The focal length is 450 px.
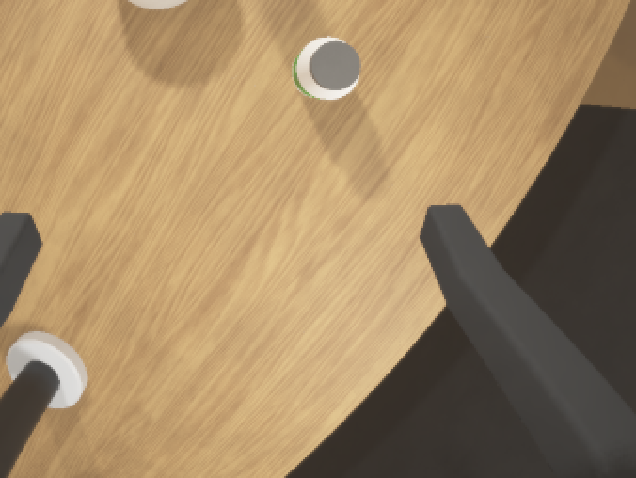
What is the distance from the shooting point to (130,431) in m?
0.448

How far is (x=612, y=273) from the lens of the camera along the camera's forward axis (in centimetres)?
56.5

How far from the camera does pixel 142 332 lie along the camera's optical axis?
408 millimetres

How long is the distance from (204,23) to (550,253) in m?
0.657

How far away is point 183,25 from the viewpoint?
32.4cm

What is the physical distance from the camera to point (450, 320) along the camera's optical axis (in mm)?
865

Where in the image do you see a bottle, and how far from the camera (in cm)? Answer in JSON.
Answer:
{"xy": [326, 68], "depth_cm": 25.3}

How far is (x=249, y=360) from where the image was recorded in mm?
429

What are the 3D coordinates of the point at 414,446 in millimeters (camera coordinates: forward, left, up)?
(735, -176, -370)

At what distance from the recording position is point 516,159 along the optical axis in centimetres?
39.4

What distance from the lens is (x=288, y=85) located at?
35.1 centimetres

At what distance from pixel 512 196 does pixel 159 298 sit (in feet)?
1.135

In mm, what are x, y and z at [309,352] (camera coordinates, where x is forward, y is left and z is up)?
(433, 7, -111)
